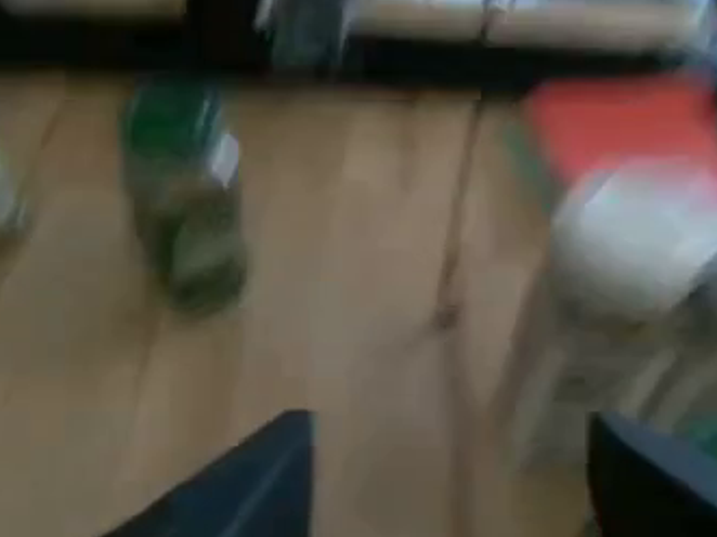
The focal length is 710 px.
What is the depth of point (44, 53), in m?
0.492
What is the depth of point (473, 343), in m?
0.363
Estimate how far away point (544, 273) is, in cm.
21.7
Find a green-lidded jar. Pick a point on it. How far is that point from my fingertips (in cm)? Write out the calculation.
Where the fingertips would meet: at (457, 439), depth ~ 10.9 cm
Green-lidded jar: at (176, 141), depth ~ 28.8 cm
Ahead = object depth - fingertip depth = 28.8 - 10.9 = 17.9 cm
Right of the fingertips ~ -9.8 cm
Down from the fingertips ~ -9.1 cm
Total distance = sqrt(ahead**2 + right**2 + down**2) = sqrt(17.9**2 + (-9.8)**2 + (-9.1)**2) = 22.3 cm
